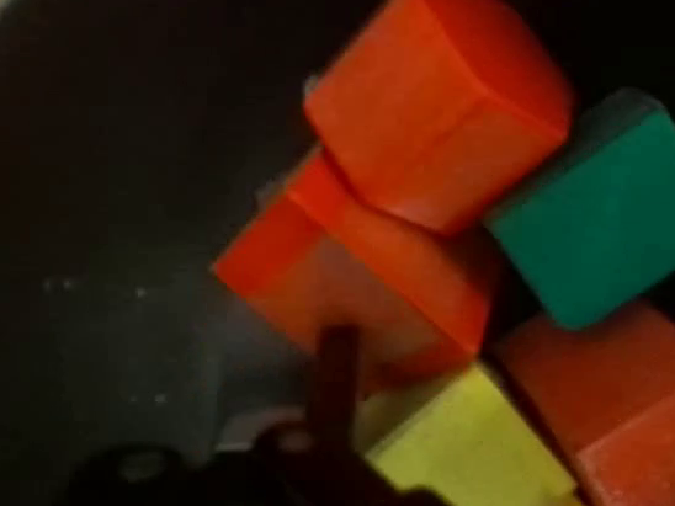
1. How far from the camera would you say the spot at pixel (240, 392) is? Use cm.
roughly 18.4 centimeters
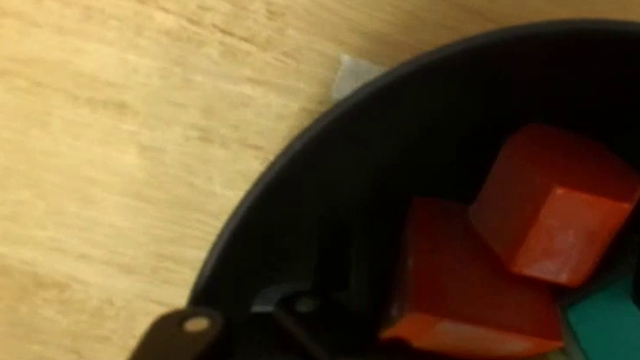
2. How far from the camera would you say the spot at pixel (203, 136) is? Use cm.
roughly 18.9 centimeters
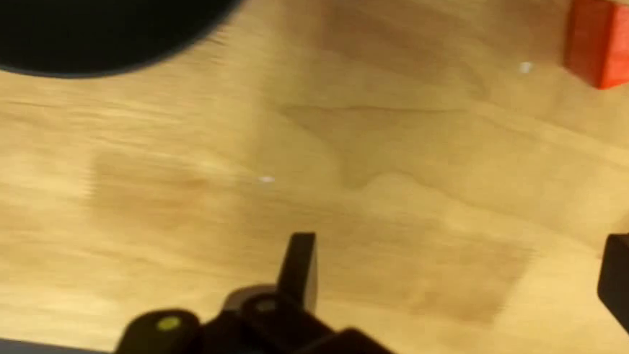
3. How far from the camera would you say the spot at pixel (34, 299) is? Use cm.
roughly 32.6 centimeters
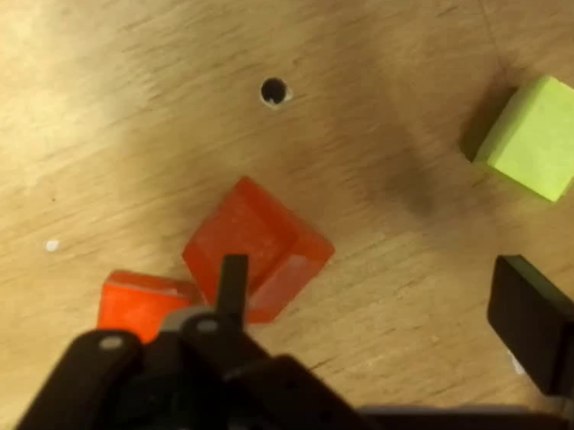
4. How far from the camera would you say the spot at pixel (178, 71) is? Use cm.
roughly 20.3 centimeters
